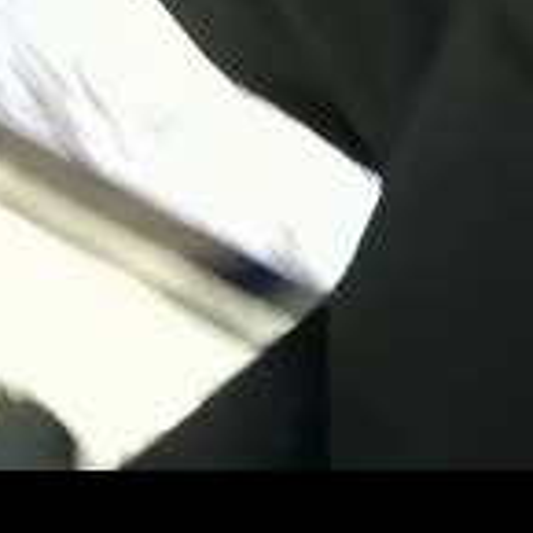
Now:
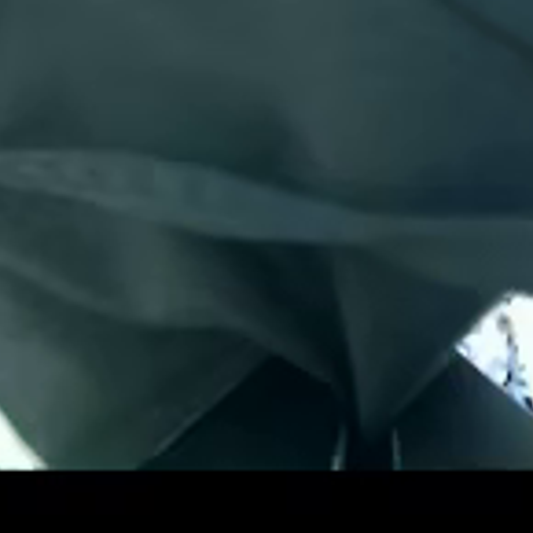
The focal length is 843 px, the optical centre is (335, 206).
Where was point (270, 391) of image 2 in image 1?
on the gripper
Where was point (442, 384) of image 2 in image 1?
on the gripper
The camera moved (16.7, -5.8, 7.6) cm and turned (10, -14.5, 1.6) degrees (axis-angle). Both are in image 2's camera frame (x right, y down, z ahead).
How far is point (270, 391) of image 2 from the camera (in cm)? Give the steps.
In image 1: it moves with the camera, so can't triangulate
Depth ≈ 12.0 cm
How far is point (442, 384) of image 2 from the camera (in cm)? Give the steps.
In image 1: it moves with the camera, so can't triangulate
Depth ≈ 12.3 cm
